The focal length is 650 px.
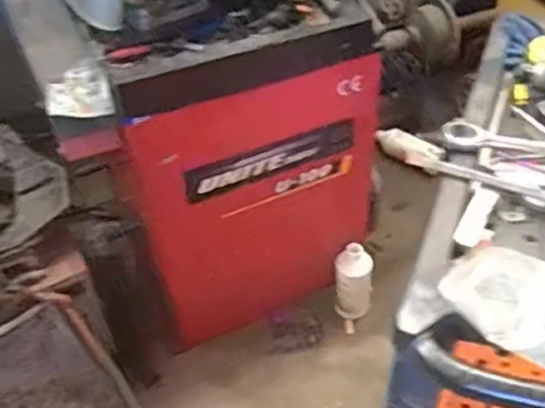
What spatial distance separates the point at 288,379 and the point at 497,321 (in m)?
1.209

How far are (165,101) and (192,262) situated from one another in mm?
512

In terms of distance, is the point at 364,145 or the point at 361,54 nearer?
the point at 361,54

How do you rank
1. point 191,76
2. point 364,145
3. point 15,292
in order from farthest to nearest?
point 364,145, point 15,292, point 191,76

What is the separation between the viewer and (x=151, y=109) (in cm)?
126.7

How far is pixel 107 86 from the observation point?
4.086 feet

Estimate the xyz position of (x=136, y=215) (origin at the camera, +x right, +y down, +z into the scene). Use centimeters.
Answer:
(-29.9, 2.7, 155.0)

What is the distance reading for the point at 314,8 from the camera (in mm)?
1339

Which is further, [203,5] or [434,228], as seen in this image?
[203,5]

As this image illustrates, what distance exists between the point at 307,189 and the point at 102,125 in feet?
1.788

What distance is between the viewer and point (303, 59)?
1348 mm

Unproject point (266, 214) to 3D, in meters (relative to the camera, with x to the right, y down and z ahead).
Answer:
(-0.008, 0.027, 1.620)

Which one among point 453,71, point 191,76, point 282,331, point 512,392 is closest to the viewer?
point 512,392

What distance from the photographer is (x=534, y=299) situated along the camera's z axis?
0.654m

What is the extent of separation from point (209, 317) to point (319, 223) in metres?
0.392

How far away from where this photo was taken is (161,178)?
1.423 metres

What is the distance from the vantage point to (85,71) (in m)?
1.250

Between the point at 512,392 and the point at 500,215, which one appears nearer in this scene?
the point at 512,392

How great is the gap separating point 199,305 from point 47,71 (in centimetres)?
75.7

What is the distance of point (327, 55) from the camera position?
1367 mm

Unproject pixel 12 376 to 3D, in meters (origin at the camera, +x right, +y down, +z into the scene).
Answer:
(-0.516, 0.352, 1.422)

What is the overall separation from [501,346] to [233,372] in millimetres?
1331

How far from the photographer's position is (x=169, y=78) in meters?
1.251
